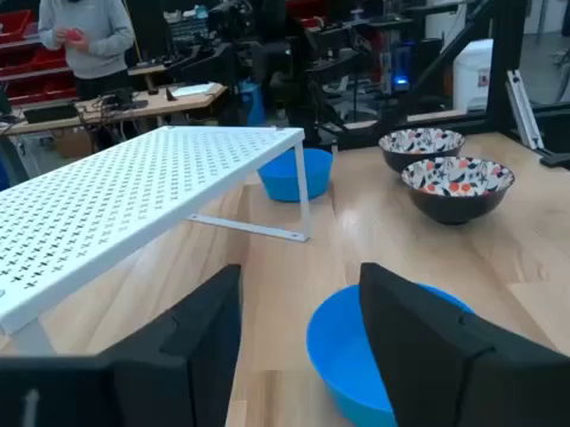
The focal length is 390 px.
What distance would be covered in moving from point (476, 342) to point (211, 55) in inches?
23.27

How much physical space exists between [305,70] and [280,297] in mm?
442

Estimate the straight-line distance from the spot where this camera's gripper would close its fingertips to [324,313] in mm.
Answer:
193

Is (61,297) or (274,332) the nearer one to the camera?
(61,297)

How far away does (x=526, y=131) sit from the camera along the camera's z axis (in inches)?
25.81

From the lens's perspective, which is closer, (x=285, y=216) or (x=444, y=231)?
(x=444, y=231)

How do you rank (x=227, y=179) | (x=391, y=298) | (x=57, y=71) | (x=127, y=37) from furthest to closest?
(x=57, y=71)
(x=127, y=37)
(x=227, y=179)
(x=391, y=298)

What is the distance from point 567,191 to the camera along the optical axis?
1.640 feet

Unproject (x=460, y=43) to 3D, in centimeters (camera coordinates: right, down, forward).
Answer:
(30.0, -29.2, 67.1)

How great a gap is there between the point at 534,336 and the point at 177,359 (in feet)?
1.09

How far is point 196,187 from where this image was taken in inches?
11.86

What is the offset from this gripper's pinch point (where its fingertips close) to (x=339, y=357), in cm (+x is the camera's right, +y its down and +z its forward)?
(3.6, 9.1, 18.6)

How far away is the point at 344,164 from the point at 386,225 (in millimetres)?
232

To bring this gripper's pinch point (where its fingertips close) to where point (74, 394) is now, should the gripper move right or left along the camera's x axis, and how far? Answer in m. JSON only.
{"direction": "left", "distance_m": 0.025}

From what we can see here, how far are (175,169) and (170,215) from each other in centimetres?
9.8

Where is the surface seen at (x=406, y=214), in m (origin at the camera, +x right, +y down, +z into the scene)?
(0.155, 0.001, 0.500)

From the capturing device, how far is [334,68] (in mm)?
691

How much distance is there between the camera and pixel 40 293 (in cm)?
19.7

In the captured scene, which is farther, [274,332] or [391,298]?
[274,332]

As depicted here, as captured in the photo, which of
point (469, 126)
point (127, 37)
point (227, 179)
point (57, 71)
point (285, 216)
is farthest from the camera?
point (57, 71)

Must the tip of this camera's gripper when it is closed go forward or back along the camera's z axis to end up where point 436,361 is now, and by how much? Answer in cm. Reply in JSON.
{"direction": "back", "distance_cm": 4.0}

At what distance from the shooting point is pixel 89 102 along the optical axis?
1.89 metres

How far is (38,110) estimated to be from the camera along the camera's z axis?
1827 millimetres

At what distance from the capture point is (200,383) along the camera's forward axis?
2.45 inches

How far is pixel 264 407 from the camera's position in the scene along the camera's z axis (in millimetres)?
274

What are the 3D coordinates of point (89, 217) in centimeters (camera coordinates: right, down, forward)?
(-14.4, 0.3, 27.6)

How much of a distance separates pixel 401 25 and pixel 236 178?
388.7cm
